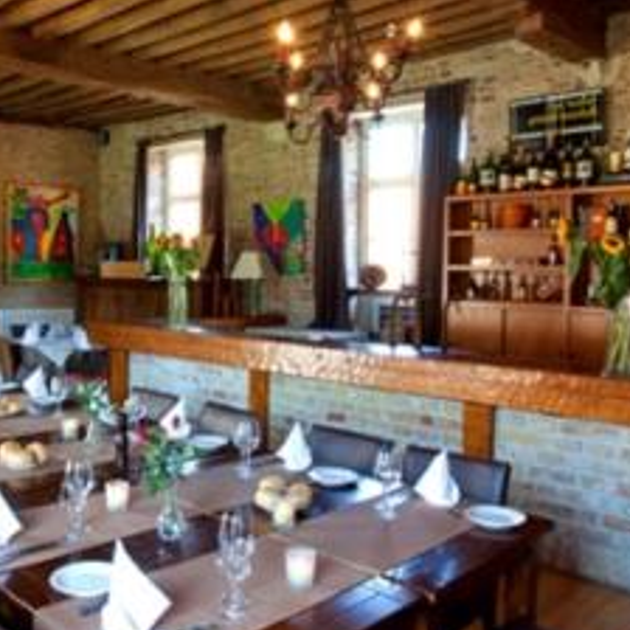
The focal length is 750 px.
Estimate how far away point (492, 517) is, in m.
2.498
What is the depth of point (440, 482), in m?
2.656
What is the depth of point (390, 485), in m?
2.684
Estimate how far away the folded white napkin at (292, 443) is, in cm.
311.7
